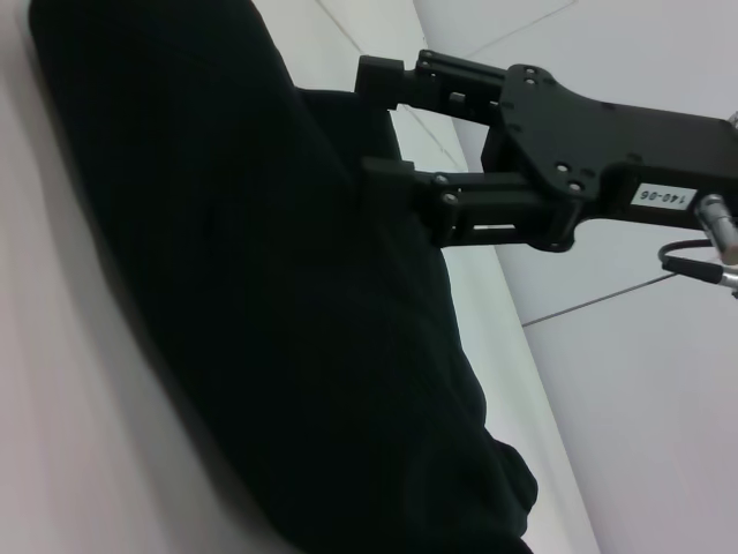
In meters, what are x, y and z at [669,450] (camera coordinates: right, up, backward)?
(0.335, -0.184, -0.770)

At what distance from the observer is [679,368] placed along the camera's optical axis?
77.2 cm

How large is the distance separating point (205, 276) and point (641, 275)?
69.3 centimetres

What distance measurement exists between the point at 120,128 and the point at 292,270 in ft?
0.21

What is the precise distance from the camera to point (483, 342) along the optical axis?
601mm

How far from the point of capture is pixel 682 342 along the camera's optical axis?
0.77m

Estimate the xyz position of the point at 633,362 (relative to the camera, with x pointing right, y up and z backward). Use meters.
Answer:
(0.305, -0.091, -0.791)

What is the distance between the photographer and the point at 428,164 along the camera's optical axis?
2.157 ft

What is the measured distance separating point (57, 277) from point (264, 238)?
5.9 cm

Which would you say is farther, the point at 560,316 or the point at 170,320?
the point at 560,316

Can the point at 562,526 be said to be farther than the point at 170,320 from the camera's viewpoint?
Yes

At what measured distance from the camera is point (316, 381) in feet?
0.68

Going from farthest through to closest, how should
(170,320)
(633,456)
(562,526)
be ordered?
(633,456) > (562,526) > (170,320)

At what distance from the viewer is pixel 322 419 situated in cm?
20.6

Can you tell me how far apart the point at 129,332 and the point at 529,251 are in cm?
70.9

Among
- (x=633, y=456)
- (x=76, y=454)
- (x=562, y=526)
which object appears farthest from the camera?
(x=633, y=456)

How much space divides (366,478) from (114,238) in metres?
0.10

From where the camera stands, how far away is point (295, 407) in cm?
20.5

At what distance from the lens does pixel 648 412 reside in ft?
2.56

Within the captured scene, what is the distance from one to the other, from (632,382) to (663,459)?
8.7cm

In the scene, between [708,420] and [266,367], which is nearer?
[266,367]

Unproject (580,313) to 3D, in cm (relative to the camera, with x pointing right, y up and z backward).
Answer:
(25.4, -3.7, -81.7)

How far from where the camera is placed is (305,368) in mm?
206
